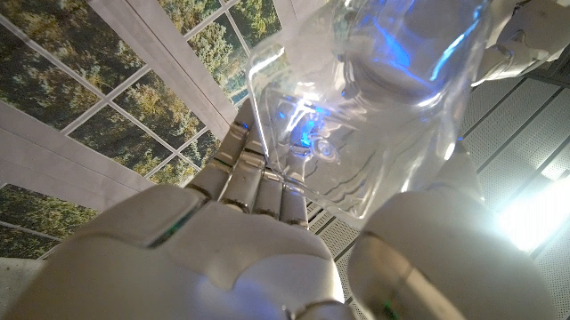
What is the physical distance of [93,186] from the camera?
1.732ft

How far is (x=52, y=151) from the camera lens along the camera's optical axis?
0.441 metres

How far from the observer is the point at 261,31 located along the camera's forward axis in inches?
20.74

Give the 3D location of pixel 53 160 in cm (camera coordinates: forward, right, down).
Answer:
(45.2, -53.2, -1.4)

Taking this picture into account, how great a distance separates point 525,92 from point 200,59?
2153 millimetres

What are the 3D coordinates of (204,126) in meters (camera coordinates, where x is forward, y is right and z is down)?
(0.595, -0.252, -0.112)

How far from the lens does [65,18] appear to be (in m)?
0.350

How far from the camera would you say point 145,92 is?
1.547ft

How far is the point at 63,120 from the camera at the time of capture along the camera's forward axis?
0.422m

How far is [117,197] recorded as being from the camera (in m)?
0.580

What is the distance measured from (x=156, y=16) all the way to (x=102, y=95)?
0.643 feet

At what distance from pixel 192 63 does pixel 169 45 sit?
55 mm

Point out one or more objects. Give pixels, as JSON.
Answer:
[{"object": "transparent wall", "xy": [383, 99]}]

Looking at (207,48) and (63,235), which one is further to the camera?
(63,235)

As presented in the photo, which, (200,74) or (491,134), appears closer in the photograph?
(200,74)

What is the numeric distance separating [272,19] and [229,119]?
0.930ft

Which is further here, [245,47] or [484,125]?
[484,125]

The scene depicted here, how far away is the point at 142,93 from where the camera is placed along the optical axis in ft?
1.544
